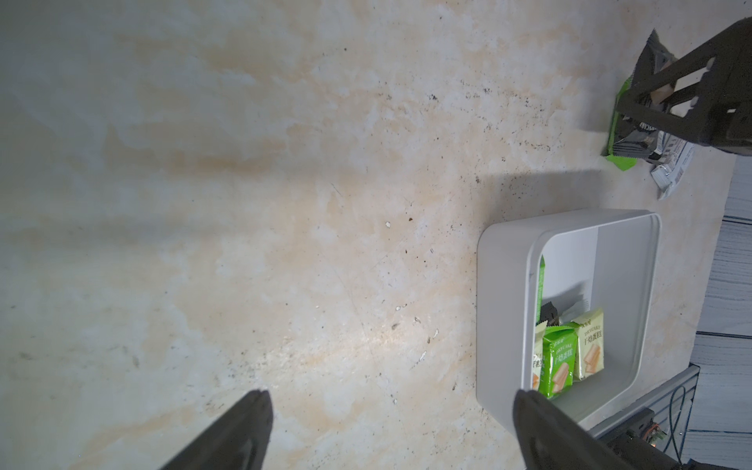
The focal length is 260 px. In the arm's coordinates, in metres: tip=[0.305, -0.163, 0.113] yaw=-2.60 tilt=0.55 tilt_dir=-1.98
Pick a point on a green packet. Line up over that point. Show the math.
Green packet: pixel (560, 338)
Going straight down, the gripper lands at: (316, 296)
Error right in the picture ~ 0.227 m
Error up in the picture ~ -0.067 m
Picture right, in the arm's axes = (cos(yaw), sin(yaw)) = (cos(-2.60), sin(-2.60)) = (-0.857, -0.516)
Picture up, in the arm's axes = (-sin(yaw), cos(yaw)) = (0.516, -0.857)
Move = error right * picture right + error up * picture up = 0.227 * (-0.857, -0.516) + (-0.067) * (0.516, -0.857) = (-0.229, -0.060) m
Target = tip + move = (0.305, -0.163) + (-0.229, -0.060) = (0.076, -0.223) m
Length of the move = sqrt((-0.229)**2 + (-0.060)**2) = 0.237 m
Already lined up (within 0.02 m)? 0.237 >= 0.02, so no
